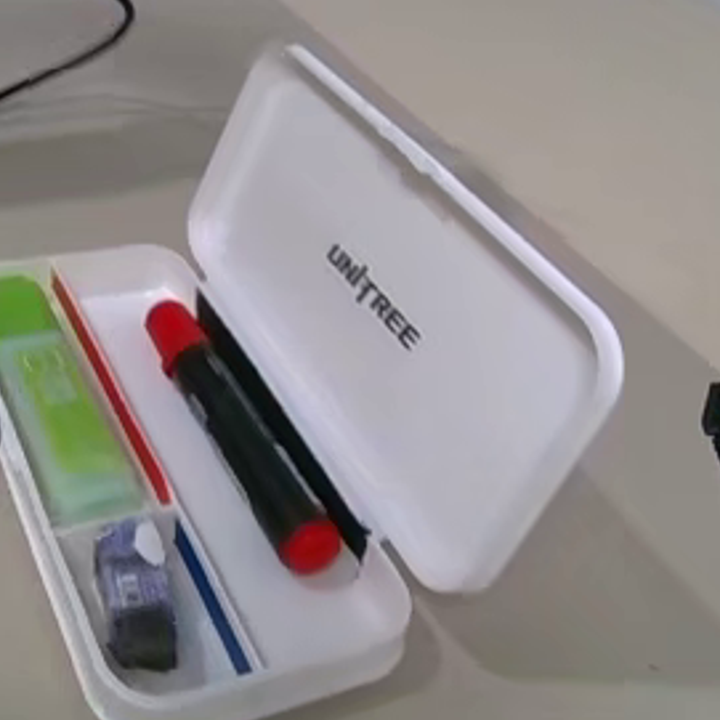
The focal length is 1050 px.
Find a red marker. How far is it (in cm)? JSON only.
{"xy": [293, 519], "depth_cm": 28.4}
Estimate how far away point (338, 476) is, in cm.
30.8
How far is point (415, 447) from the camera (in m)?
0.299
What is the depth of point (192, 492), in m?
0.310
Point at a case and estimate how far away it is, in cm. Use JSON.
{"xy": [434, 365], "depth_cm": 29.5}
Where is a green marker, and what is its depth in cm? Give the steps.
Location: (81, 466)
Edges: (14, 416), (88, 387)
Apparent size = √((88 - 14)² + (416 - 387)²) = 79 px
True size ≈ 2.4 cm
Distance = focal length × true size / apparent size = 1050 × 2.4 / 79 = 31.9 cm
